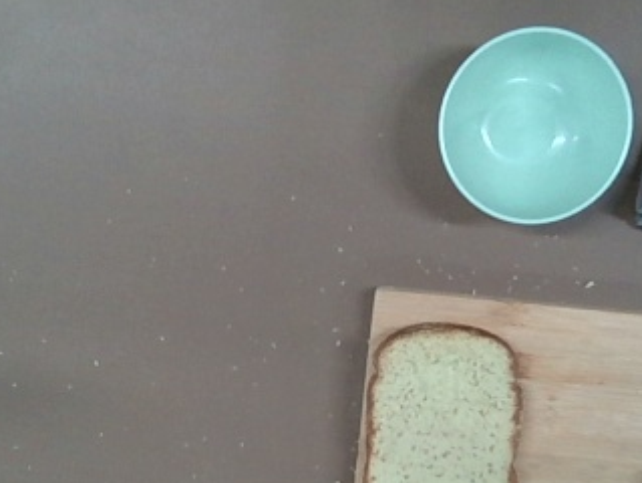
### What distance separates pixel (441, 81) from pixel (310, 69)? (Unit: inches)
4 inches

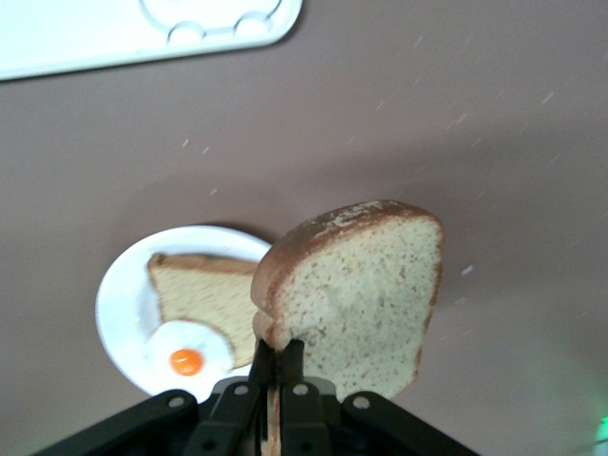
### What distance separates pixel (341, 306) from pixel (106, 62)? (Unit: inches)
11 inches

